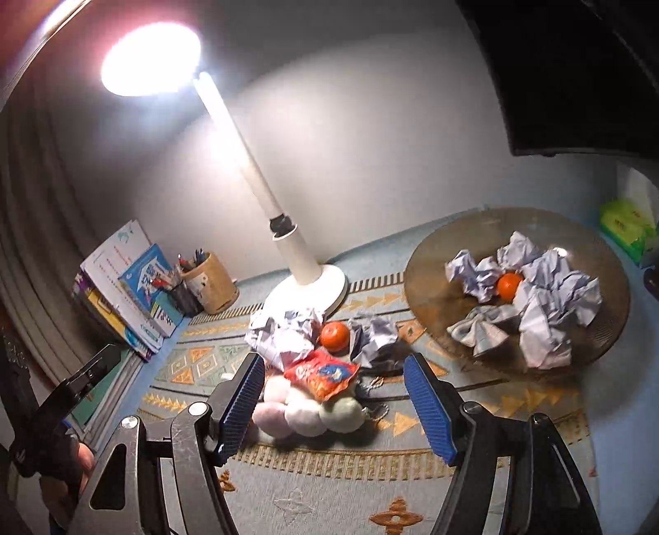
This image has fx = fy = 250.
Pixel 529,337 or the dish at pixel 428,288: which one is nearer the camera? pixel 529,337
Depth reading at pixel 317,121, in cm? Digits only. 34
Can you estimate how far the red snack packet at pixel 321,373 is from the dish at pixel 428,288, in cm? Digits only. 16
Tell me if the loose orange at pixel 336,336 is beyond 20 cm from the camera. Yes
